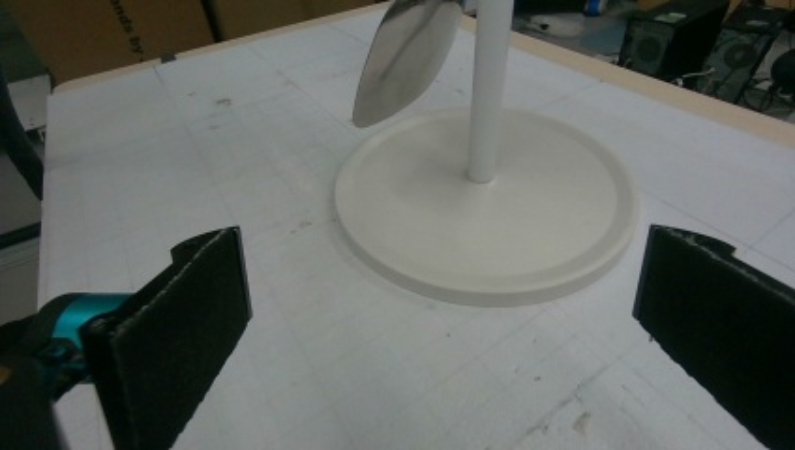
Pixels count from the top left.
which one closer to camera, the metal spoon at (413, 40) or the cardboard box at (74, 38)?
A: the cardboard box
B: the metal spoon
B
